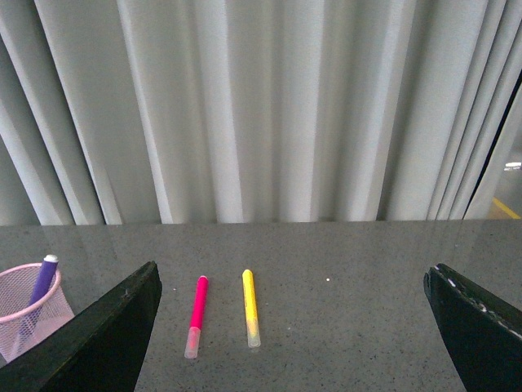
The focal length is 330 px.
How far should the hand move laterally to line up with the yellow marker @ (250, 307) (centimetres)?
2.4 centimetres to the left.

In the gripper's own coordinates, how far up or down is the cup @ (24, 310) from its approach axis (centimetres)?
19.2 centimetres down.

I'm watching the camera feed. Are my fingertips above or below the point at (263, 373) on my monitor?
Above.

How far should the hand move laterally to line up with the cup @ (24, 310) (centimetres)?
24.9 centimetres to the left.

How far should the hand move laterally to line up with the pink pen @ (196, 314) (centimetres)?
9.7 centimetres to the left.

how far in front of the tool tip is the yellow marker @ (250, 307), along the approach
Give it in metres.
0.243 metres.

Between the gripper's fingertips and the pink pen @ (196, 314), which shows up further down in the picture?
The pink pen @ (196, 314).

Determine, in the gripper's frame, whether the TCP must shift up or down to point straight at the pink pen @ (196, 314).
Down.

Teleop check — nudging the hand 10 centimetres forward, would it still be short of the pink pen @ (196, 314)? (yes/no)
Yes.

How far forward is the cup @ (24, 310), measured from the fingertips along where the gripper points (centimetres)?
15.0 centimetres.

